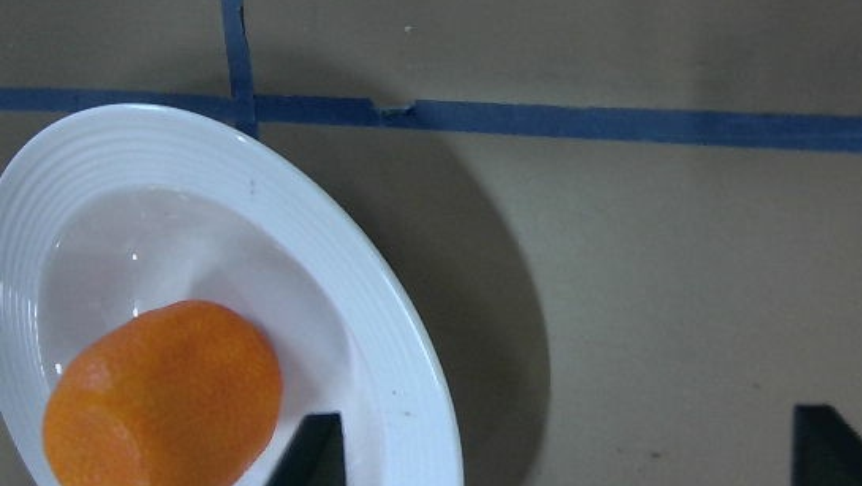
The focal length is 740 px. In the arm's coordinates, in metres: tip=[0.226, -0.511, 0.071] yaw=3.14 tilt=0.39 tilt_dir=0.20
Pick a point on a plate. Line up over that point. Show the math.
Plate: at (138, 209)
Spot straight below the gripper: (639, 298)
Offset right in the picture ~ -0.181 m
Offset up in the picture ~ 0.021 m
Picture right, in the arm's axes = (cos(yaw), sin(yaw)) = (cos(3.14), sin(3.14)) = (-1.000, 0.002)
Picture up, in the arm's axes = (-sin(yaw), cos(yaw)) = (-0.002, -1.000)
Move = offset right * picture right + offset up * picture up = -0.181 * (-1.000, 0.002) + 0.021 * (-0.002, -1.000) = (0.181, -0.021) m
Target = tip + move = (0.226, -0.511) + (0.181, -0.021) = (0.407, -0.532) m
Distance to move = sqrt(0.181**2 + (-0.021)**2) = 0.182 m
Lined up before the move (within 0.02 m)? 0.182 >= 0.02, so no
